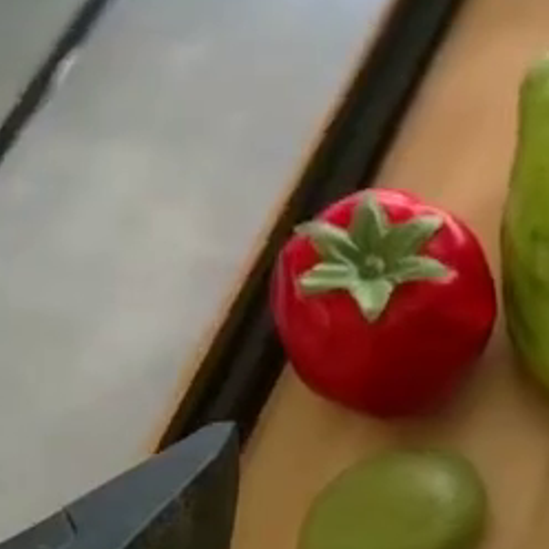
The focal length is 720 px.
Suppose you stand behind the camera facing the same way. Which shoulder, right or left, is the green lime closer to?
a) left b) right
b)
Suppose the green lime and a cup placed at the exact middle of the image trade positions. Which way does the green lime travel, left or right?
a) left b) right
a)
